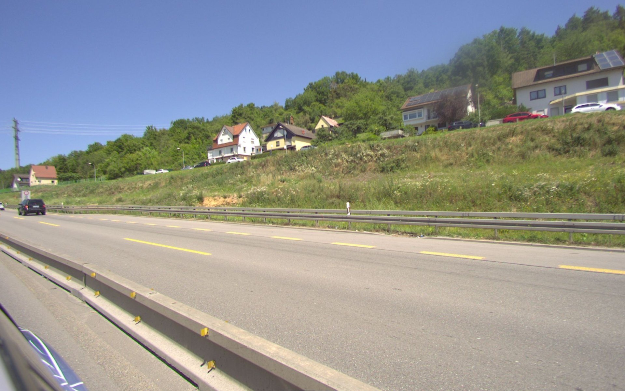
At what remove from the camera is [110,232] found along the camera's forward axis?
52.9ft

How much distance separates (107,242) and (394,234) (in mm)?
10953

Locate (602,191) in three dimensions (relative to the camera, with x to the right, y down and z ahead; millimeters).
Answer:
(11773, -99, 12965)

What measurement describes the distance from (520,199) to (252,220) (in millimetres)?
15939

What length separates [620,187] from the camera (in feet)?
39.7

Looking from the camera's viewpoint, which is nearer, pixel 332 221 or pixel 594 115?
pixel 332 221

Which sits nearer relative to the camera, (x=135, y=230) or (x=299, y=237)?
(x=299, y=237)

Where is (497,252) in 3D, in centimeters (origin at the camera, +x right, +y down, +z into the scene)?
(490, 146, 836)

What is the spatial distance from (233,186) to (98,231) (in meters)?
29.0

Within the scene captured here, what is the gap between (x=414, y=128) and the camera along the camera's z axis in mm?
62028

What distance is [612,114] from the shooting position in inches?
1160

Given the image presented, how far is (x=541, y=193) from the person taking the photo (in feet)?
46.4

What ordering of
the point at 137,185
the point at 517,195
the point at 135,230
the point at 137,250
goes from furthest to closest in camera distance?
the point at 137,185 > the point at 135,230 > the point at 517,195 > the point at 137,250

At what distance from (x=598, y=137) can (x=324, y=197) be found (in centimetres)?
2421

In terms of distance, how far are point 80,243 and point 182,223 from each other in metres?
9.93

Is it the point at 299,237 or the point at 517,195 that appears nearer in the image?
the point at 299,237

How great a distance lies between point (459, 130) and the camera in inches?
1592

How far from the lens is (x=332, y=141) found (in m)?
75.8

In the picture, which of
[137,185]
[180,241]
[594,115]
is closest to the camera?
[180,241]

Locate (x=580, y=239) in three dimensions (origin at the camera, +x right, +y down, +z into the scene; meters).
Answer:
(8.36, 1.35, 9.94)

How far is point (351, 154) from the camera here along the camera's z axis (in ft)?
134

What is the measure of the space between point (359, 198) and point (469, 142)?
2079cm

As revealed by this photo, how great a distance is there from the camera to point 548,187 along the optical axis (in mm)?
14229
